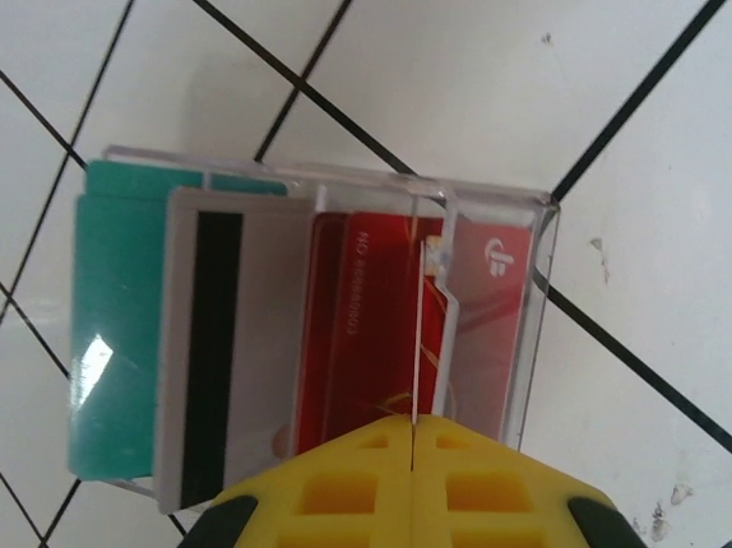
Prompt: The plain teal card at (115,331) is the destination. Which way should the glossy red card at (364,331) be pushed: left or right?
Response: left

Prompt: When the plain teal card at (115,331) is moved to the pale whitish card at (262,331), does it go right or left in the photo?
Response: right

